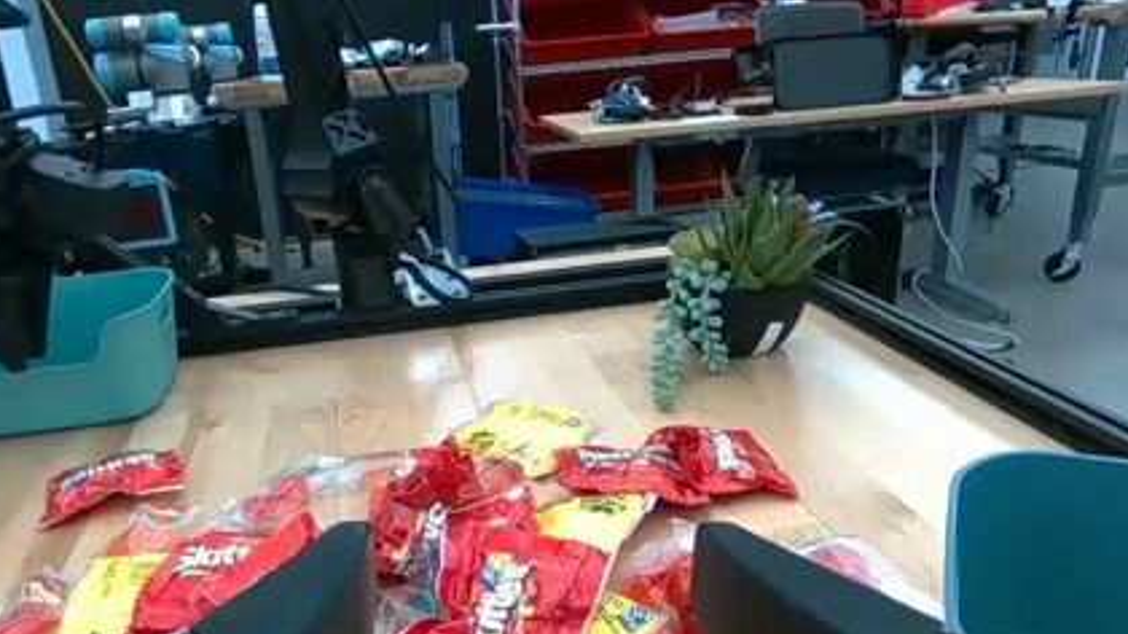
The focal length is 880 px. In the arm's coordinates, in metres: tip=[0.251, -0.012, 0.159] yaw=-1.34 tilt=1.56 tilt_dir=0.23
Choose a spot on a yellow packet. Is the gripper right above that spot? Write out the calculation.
Yellow packet: at (108, 592)
Going straight down, the gripper lands: below the picture
Gap right in the picture ≈ -0.182 m
Gap up in the picture ≈ 0.235 m
Picture right, in the arm's axes = (cos(yaw), sin(yaw)) = (cos(-1.34), sin(-1.34)) = (0.229, -0.973)
Picture up, in the arm's axes = (-sin(yaw), cos(yaw)) = (0.973, 0.229)
Move = gap right · picture right + gap up · picture up = -0.182 · (0.229, -0.973) + 0.235 · (0.973, 0.229) = (0.187, 0.231) m
Goal = tip + move = (0.251, -0.012) + (0.187, 0.231) = (0.438, 0.219) m
Length of the move = √(0.187² + 0.231²) = 0.297 m
Lined up (within 0.02 m)? 0.297 ≥ 0.02, so no
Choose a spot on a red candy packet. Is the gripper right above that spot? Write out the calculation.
Red candy packet: at (138, 474)
Going straight down, the gripper lands: below the picture
Gap right in the picture ≈ -0.214 m
Gap up in the picture ≈ 0.364 m
Picture right, in the arm's axes = (cos(yaw), sin(yaw)) = (cos(-1.34), sin(-1.34)) = (0.229, -0.973)
Picture up, in the arm's axes = (-sin(yaw), cos(yaw)) = (0.973, 0.229)
Move = gap right · picture right + gap up · picture up = -0.214 · (0.229, -0.973) + 0.364 · (0.973, 0.229) = (0.305, 0.292) m
Goal = tip + move = (0.251, -0.012) + (0.305, 0.292) = (0.556, 0.280) m
Length of the move = √(0.305² + 0.292²) = 0.422 m
Lined up (within 0.02 m)? 0.422 ≥ 0.02, so no
